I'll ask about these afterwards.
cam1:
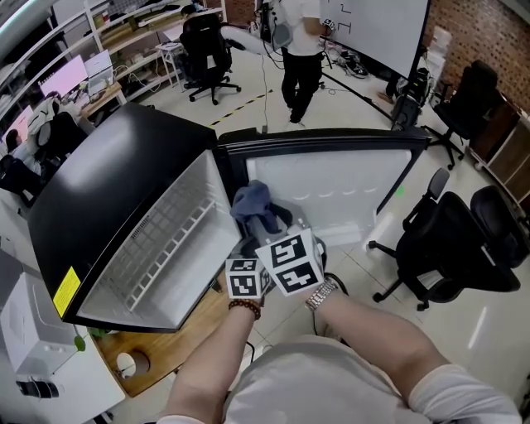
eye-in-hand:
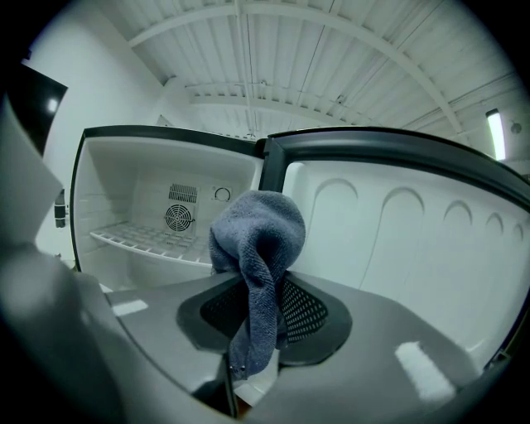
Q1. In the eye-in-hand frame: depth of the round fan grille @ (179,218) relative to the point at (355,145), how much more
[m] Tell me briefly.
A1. 0.237 m farther.

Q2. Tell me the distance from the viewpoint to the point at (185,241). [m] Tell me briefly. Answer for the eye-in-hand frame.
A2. It's roughly 0.285 m from the lens.

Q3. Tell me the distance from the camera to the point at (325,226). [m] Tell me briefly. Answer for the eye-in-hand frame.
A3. 0.111 m from the camera.

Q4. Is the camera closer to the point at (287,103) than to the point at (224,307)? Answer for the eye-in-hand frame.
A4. No

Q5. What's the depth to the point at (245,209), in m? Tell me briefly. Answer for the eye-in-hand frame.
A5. Roughly 0.093 m from the viewpoint.

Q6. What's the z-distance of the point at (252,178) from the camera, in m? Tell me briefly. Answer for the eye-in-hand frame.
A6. Approximately 0.198 m.

